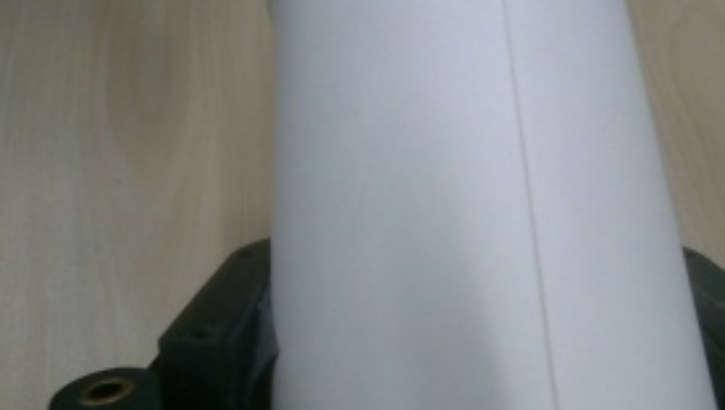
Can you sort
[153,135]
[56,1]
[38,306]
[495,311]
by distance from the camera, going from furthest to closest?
1. [56,1]
2. [153,135]
3. [38,306]
4. [495,311]

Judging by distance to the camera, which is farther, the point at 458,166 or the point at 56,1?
the point at 56,1

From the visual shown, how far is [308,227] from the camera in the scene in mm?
71

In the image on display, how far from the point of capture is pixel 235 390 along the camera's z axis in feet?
0.217

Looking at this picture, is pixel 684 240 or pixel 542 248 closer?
pixel 542 248

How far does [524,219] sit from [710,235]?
0.441 feet

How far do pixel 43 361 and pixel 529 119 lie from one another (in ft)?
0.460

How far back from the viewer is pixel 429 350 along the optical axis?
5.9 centimetres

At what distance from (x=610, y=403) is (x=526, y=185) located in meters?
0.025

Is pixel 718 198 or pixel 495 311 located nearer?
pixel 495 311

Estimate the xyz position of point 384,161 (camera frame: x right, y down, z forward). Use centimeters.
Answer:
(0.3, -0.5, 6.8)

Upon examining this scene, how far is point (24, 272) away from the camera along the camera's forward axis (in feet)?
0.532

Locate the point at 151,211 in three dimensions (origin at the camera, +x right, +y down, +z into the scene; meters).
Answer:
(-0.061, 0.002, 0.170)

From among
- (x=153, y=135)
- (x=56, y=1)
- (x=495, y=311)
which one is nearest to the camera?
(x=495, y=311)

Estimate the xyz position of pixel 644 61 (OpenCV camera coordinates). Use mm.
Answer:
(100, -51, 197)

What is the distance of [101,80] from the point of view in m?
0.194

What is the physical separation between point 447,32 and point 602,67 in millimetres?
22

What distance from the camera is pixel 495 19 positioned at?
0.071 meters

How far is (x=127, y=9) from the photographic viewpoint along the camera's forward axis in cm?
20.9

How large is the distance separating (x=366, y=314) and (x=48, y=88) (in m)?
0.171

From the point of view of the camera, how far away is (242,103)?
0.189m

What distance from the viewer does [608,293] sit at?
0.061 meters
